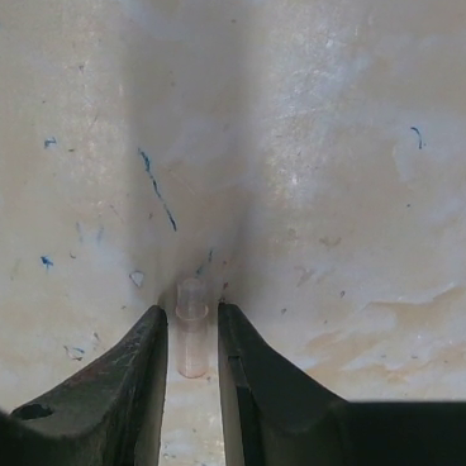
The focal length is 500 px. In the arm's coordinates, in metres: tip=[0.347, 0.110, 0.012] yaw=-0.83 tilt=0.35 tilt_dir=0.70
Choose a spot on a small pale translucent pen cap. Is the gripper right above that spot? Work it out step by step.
Small pale translucent pen cap: pixel (193, 309)
Going straight down, the gripper lands at: (192, 308)
Error right in the image: about 0.000 m
Error up in the image: about 0.000 m
Image right, in the arm's axes = (cos(yaw), sin(yaw)) = (cos(-0.83), sin(-0.83)) = (0.675, -0.738)
Image up, in the arm's axes = (-sin(yaw), cos(yaw)) = (0.738, 0.675)
Move = error right * image right + error up * image up = 0.000 * (0.675, -0.738) + 0.000 * (0.738, 0.675) = (0.000, 0.000) m
Goal = tip + move = (0.347, 0.110) + (0.000, 0.000) = (0.347, 0.110) m
Length of the move = sqrt(0.000^2 + 0.000^2) = 0.000 m
Lined up (within 0.02 m)? 0.000 < 0.02, so yes
